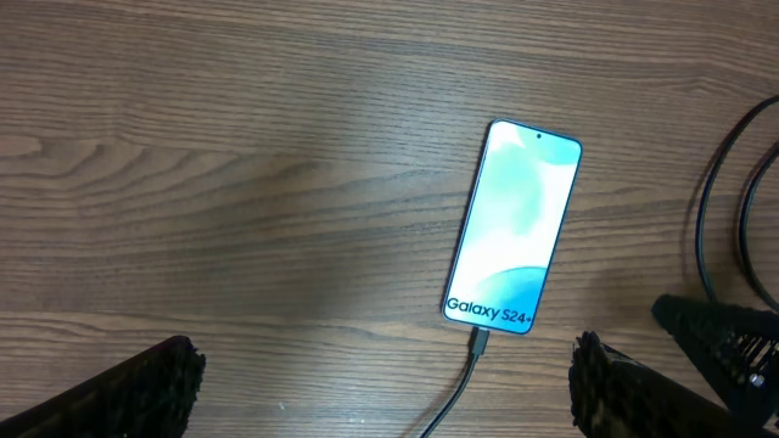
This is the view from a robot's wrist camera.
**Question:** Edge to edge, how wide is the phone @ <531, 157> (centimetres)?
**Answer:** Something like 7.5 cm.

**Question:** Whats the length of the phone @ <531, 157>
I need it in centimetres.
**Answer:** It comes to about 15.9 cm.

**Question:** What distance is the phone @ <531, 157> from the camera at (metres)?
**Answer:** 0.299 m.

